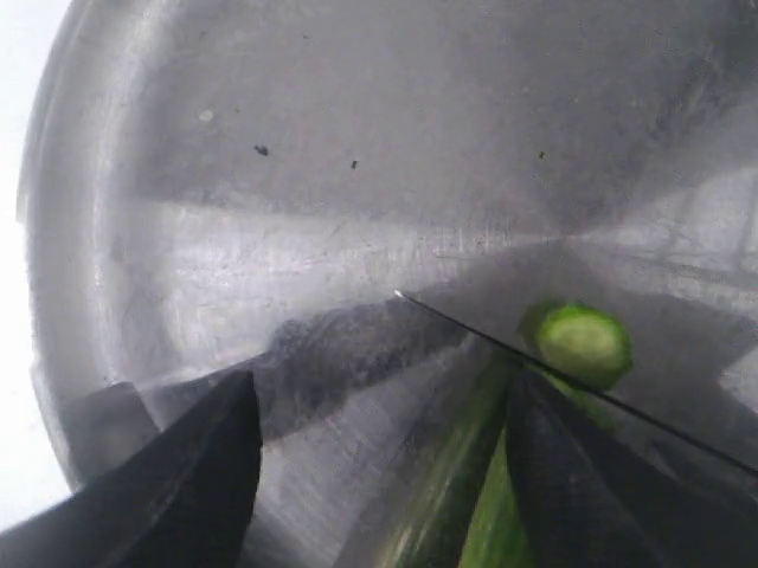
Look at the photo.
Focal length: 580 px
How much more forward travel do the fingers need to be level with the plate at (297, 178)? 0.038 m.
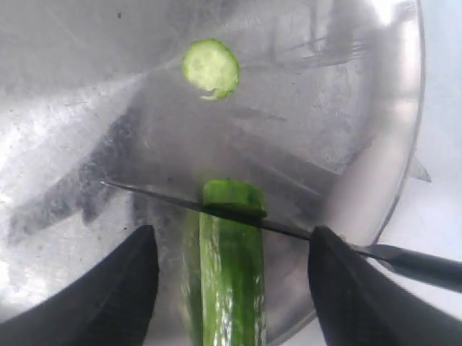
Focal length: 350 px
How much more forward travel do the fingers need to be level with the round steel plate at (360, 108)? 0.076 m.
